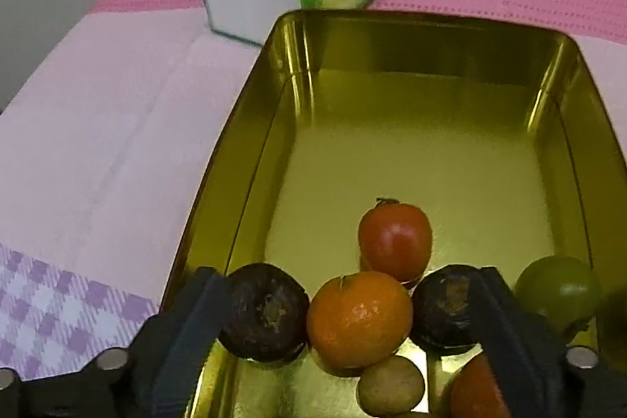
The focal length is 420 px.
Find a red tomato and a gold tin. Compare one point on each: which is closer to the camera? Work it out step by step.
Red tomato: pixel (392, 234), depth ≈ 16.7 cm
Gold tin: pixel (480, 122), depth ≈ 23.7 cm
Compare the depths: 16.7 < 23.7
Closer to the camera: red tomato
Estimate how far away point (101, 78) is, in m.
0.289
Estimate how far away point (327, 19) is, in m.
0.237
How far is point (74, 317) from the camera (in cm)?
17.1
